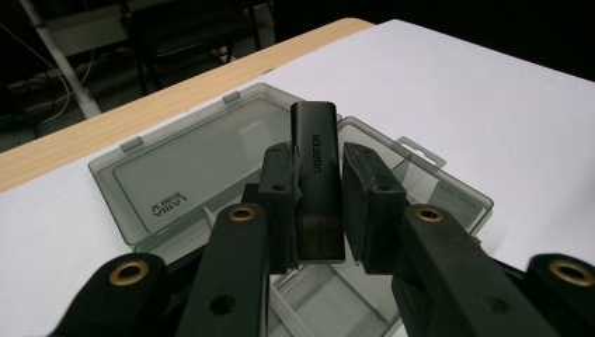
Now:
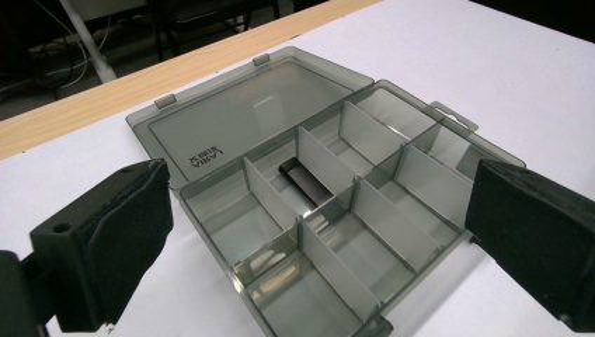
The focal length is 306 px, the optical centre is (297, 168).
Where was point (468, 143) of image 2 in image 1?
[436, 180]
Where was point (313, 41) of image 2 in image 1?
[285, 76]
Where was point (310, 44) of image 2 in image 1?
[282, 79]
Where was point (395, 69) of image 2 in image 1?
[365, 102]
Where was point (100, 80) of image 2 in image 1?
[82, 114]
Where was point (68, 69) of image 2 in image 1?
[49, 103]
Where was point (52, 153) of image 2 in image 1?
[7, 205]
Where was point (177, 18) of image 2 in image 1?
[158, 52]
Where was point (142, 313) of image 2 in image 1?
out of view
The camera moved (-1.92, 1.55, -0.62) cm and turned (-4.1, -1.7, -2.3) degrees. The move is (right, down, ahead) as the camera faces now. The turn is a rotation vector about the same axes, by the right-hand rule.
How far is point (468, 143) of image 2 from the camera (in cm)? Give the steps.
Match in image 1: (436, 180)
Lens distortion: small
Corrected for the turn = (436, 180) rotated by (4.1, 1.7, 2.3) degrees = (447, 164)
Parallax in x = 447 − 468 = -21 px
Pixels from centre = 447 − 297 = 150 px
Depth = (focal length × move right − pixels from centre × move ahead) / parallax = (306 × (-1.92) − 150 × (-0.62)) / (-21) = (-587.52 − (-93)) / (-21) = -494.52 / (-21) = 23.5 cm
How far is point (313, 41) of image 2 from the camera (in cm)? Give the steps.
Match in image 1: (285, 76)
Lens distortion: small
Corrected for the turn = (285, 76) rotated by (4.1, 1.7, 2.3) degrees = (298, 51)
Parallax in x = 298 − 313 = -15 px
Pixels from centre = 298 − 297 = 1 px
Depth = (focal length × move right − pixels from centre × move ahead) / parallax = (306 × (-1.92) − 1 × (-0.62)) / (-15) = (-587.52 − (-0.62)) / (-15) = -586.9 / (-15) = 39.1 cm
